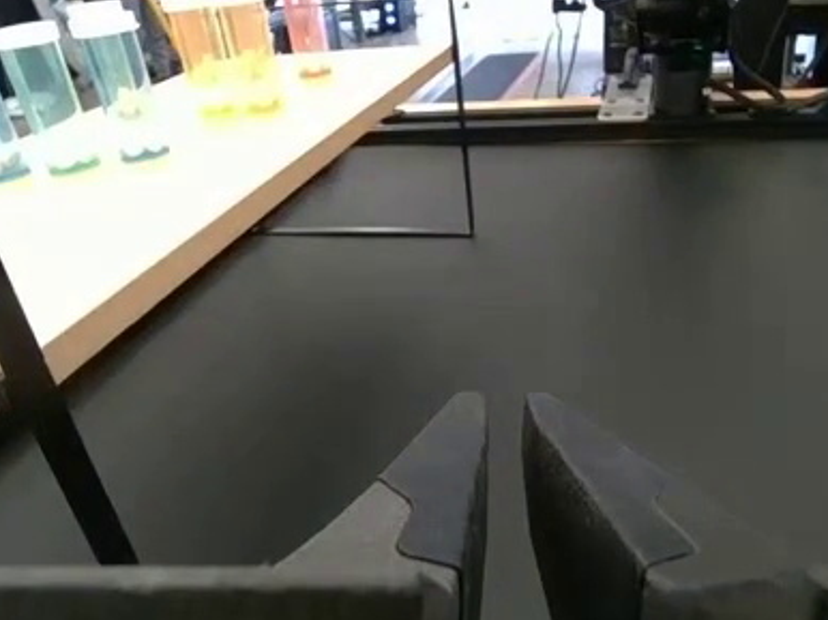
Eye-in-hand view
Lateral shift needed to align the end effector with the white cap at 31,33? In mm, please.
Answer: 187 millimetres left
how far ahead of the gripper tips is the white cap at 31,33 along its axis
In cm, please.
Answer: roughly 21.4 centimetres
